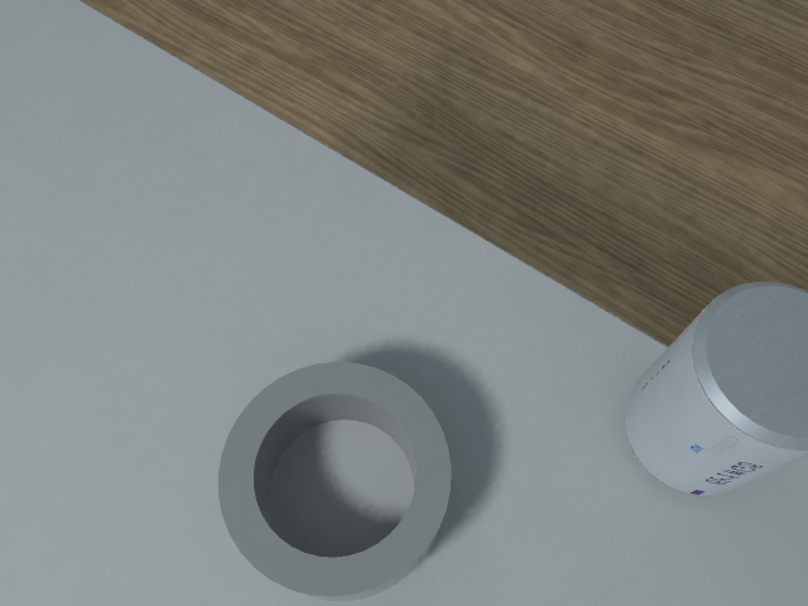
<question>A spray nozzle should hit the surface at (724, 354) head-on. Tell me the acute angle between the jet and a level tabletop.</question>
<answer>90 deg</answer>
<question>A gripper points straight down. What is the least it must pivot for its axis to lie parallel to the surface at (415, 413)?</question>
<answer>90 deg</answer>
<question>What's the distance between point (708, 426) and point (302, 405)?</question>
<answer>186 millimeters</answer>
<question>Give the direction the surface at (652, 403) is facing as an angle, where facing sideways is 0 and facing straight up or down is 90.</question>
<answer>0 deg</answer>
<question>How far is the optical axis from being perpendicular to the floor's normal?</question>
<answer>65 deg</answer>
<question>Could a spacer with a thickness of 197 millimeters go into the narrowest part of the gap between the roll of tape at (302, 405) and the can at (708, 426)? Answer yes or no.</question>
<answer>no</answer>
